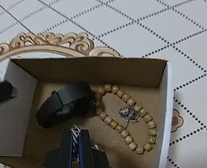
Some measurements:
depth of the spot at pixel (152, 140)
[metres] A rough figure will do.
approximately 0.20 m
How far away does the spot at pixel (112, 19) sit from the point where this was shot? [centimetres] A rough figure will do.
approximately 27 cm
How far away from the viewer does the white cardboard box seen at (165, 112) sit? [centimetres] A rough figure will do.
approximately 15 cm
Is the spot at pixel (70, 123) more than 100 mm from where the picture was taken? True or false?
true
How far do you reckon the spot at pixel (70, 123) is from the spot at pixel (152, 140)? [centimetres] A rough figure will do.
approximately 10 cm
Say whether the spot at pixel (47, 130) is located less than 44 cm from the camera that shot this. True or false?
true
